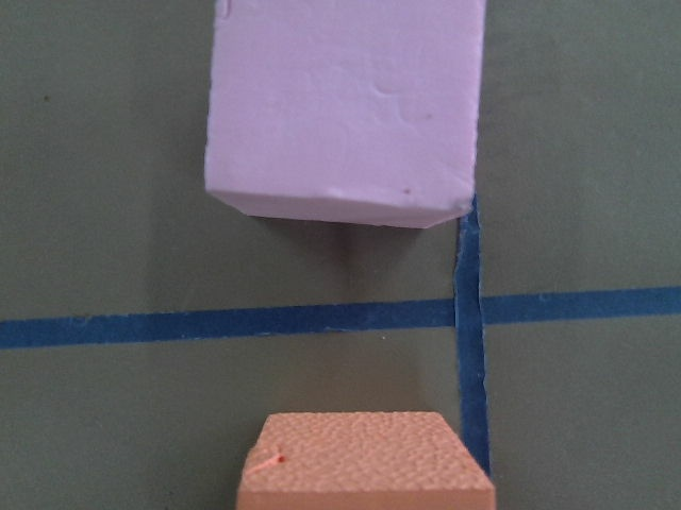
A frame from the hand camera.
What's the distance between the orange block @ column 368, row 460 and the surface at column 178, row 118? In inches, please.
4.9 in
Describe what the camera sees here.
A pink block is at the top of the view, and an orange piece with a textured face is at the bottom. Between and beneath them is a dull grey-brown surface marked with crossing strips of blue tape.
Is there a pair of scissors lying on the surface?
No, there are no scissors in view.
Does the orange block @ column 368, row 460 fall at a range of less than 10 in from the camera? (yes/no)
Yes
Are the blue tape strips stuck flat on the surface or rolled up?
Stuck flat
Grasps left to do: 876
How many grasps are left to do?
876 grasps
